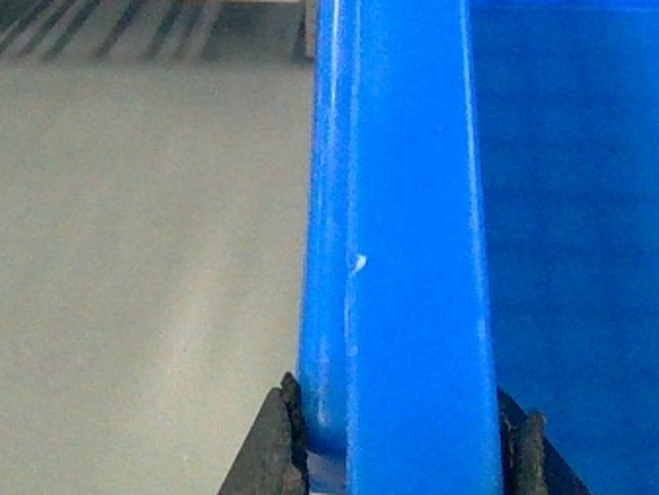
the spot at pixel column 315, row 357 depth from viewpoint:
9.3 centimeters
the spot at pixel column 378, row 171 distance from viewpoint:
9.3 centimeters
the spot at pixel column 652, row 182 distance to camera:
27.1 centimeters
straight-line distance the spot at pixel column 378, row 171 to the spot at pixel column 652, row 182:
20.7 centimeters
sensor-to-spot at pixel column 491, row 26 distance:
29.4 centimeters
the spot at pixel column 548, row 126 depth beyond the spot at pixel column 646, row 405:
4.0 centimeters
